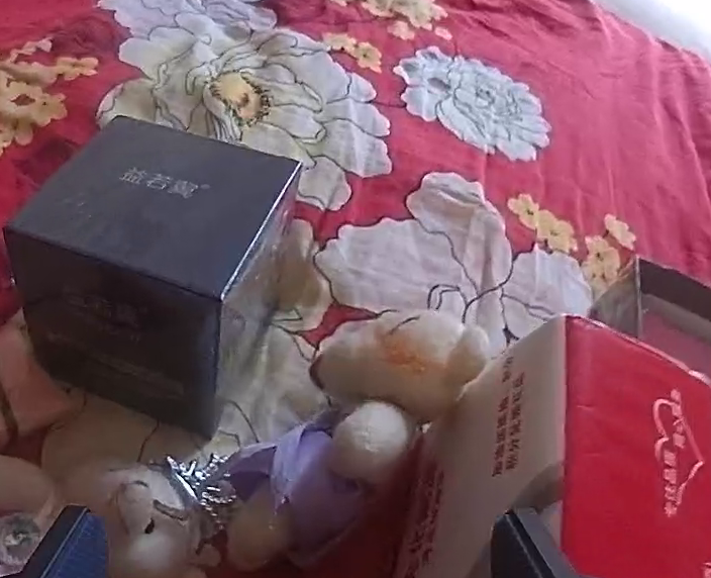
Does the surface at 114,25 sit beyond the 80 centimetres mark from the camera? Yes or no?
no
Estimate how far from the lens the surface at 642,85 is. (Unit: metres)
0.475
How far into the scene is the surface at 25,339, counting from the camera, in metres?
0.205
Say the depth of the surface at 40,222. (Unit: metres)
0.168
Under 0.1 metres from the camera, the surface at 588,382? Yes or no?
no
